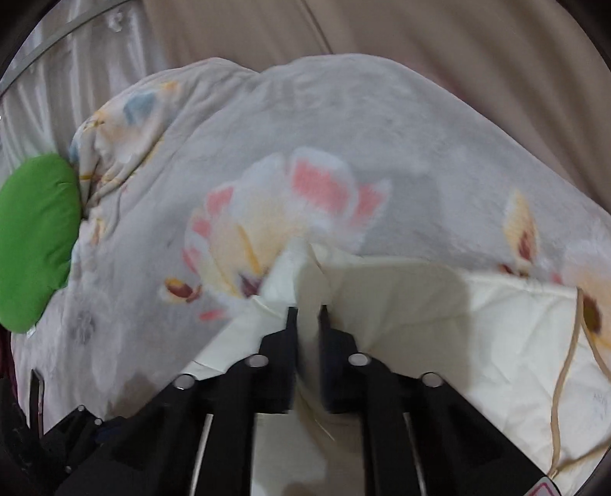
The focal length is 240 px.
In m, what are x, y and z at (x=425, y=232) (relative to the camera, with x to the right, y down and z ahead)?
(0.094, -0.013, 0.173)

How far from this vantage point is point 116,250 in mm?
266

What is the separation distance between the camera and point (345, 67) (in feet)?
0.79

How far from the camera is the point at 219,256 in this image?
0.22 metres

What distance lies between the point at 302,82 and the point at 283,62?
0.15 m

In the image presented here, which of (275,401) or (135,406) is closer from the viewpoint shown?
(275,401)

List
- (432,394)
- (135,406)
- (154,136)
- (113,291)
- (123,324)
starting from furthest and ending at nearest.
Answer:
(154,136) → (113,291) → (123,324) → (135,406) → (432,394)

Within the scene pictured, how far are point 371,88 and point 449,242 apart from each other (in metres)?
0.19

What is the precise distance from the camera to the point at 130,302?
0.699ft

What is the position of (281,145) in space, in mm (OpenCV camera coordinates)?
(-27, -116, 255)

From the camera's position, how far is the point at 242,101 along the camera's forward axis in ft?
1.15

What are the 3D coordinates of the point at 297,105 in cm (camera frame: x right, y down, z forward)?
(-1.0, -17.8, 26.1)

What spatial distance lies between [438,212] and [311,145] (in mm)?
143

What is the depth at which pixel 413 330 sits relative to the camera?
0.12m

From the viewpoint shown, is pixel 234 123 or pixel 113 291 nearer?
pixel 113 291

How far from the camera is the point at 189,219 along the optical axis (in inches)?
10.40

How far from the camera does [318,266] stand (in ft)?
0.47

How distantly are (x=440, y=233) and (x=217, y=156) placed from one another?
0.29 m

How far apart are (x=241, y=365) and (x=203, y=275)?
0.16m

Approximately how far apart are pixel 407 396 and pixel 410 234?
5.32 inches

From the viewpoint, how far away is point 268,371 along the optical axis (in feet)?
0.26

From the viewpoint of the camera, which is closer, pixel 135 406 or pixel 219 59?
pixel 135 406

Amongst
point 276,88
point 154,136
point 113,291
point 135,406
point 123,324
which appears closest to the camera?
point 135,406
